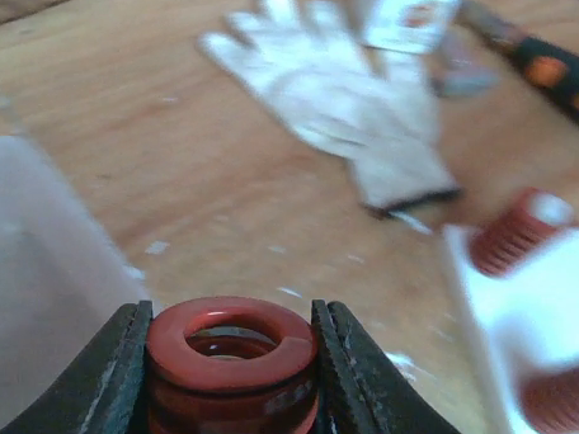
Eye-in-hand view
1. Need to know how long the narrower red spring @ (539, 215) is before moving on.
roughly 5.8 centimeters
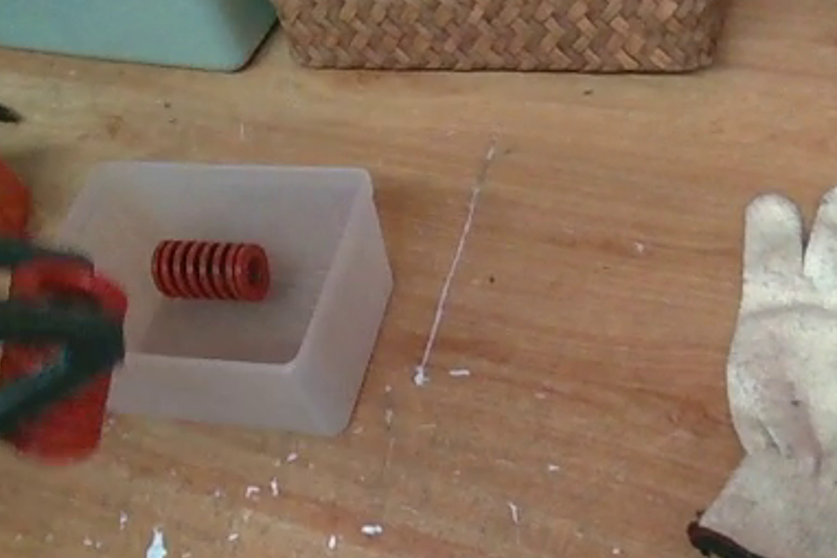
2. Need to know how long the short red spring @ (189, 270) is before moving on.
roughly 5.8 centimeters
